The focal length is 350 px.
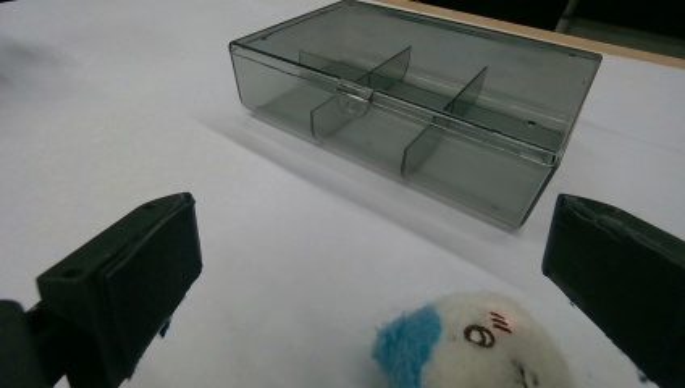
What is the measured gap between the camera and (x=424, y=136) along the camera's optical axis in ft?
0.530

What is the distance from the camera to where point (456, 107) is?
0.214 meters

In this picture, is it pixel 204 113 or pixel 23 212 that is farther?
pixel 204 113

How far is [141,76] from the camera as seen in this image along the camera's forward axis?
276mm

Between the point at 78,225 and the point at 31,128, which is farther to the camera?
the point at 31,128

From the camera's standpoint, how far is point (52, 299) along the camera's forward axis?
0.053 meters

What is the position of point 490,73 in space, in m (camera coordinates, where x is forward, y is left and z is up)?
(0.238, -0.101, 0.082)

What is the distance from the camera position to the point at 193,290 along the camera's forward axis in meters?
0.141

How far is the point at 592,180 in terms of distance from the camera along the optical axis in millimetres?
197

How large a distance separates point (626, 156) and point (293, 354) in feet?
0.748

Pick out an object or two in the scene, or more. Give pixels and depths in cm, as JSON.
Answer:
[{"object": "blue-and-white plush toy", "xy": [472, 343], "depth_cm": 9.7}, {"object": "smoky compartment box", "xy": [420, 122], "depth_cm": 15.8}]

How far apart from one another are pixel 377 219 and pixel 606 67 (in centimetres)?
28.9

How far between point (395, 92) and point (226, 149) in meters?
0.130

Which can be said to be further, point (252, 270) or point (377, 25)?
point (377, 25)

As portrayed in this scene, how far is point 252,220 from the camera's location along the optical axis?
16.9cm

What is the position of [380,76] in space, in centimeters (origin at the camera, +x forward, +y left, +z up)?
(24.4, -2.7, 8.1)

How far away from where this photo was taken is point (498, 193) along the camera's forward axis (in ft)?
0.516

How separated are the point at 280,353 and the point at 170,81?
23.4 cm
